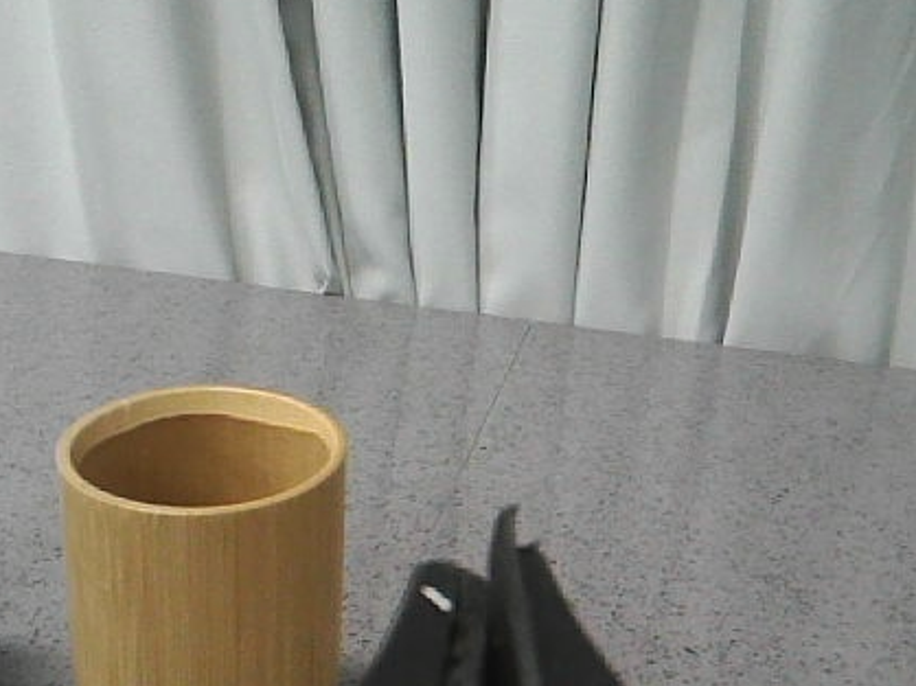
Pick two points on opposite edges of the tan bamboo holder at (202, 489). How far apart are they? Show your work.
Actual span ≈ 7.7 cm
Edge pixels: (72, 643), (341, 621)
Span in pixels = √((341 − 72)² + (643 − 621)²) = 270 px
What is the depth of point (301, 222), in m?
0.808
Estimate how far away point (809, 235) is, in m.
0.738
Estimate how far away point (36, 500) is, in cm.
53.0
